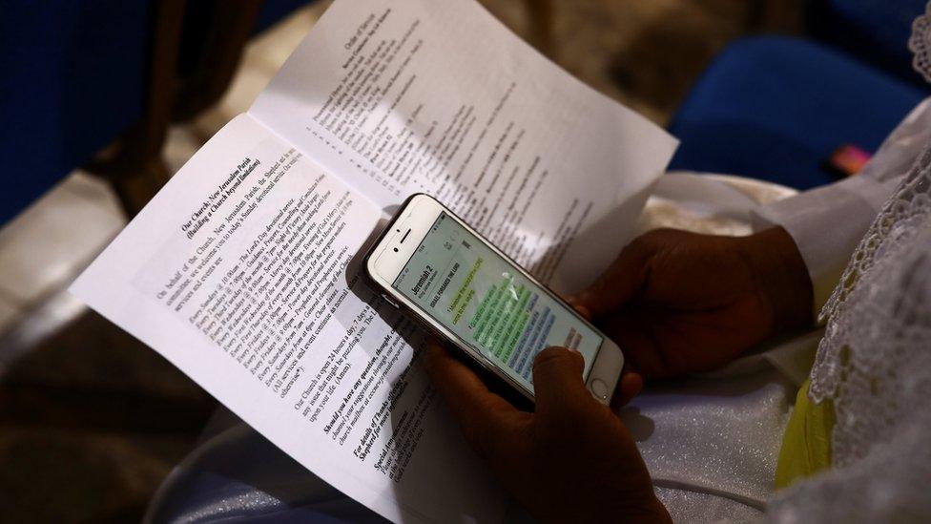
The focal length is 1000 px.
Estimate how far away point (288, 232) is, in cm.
43.3
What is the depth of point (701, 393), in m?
0.497
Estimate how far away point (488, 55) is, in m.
0.526
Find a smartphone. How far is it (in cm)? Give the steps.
Location: (481, 299)
Endpoints: (382, 234), (614, 385)
Size in pixels = √((614 − 382)² + (385 − 234)²) = 277 px
True size ≈ 13.0 cm
Depth = focal length × true size / size in pixels = 1000 × 13.0 / 277 = 46.9 cm
